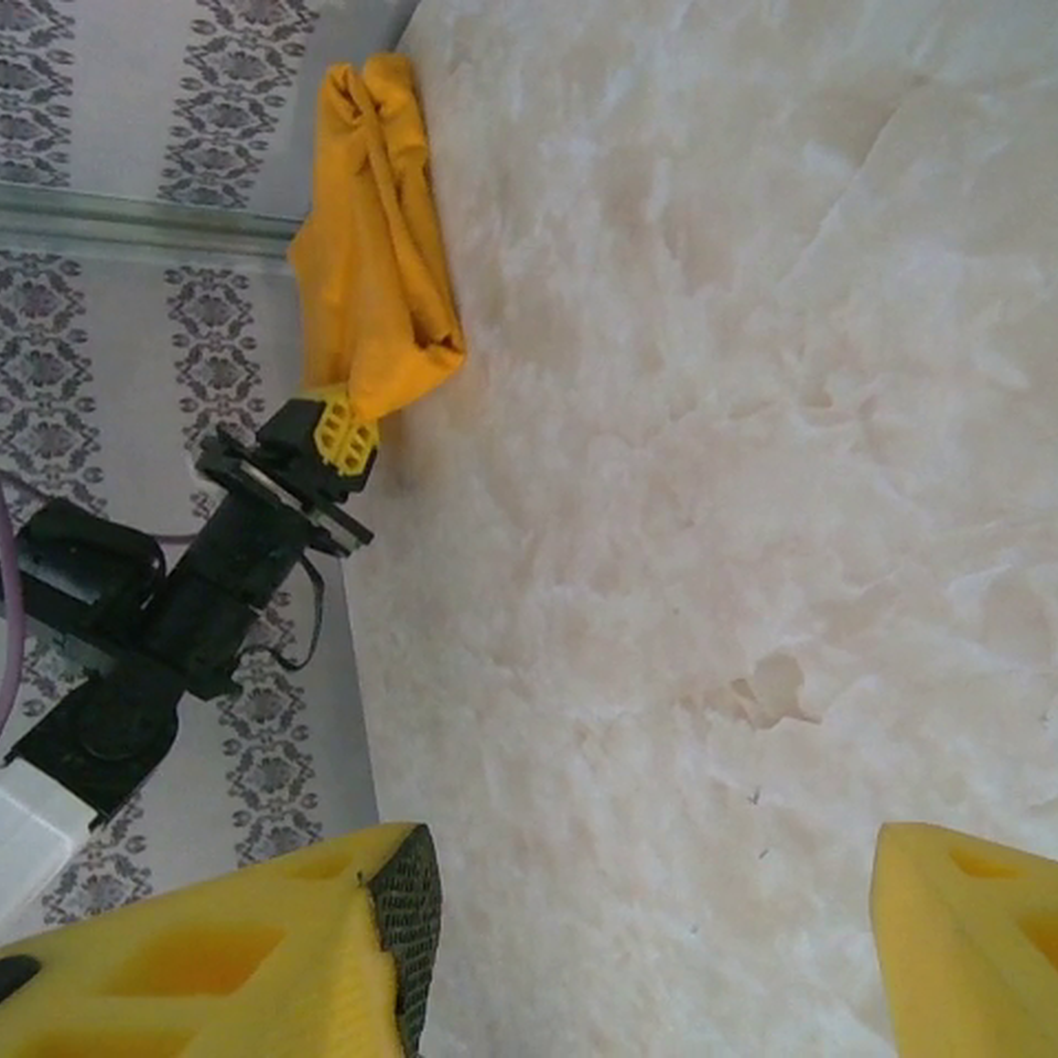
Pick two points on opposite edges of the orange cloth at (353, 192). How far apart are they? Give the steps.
Real size ~ 21.6 cm
Edge pixels: (331, 68), (393, 411)
Size in pixels = sqrt((393 - 331)**2 + (411 - 68)**2) = 349 px
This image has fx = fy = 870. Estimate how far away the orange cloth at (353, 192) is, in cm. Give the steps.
Depth = focal length * real size / size in pixels = 870 * 21.6 / 349 = 53.8 cm
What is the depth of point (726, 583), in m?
0.337
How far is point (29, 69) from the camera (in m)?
0.566
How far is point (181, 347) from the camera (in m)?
0.758
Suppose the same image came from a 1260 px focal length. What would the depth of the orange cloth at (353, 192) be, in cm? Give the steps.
Depth = focal length * real size / size in pixels = 1260 * 21.6 / 349 = 78.0 cm
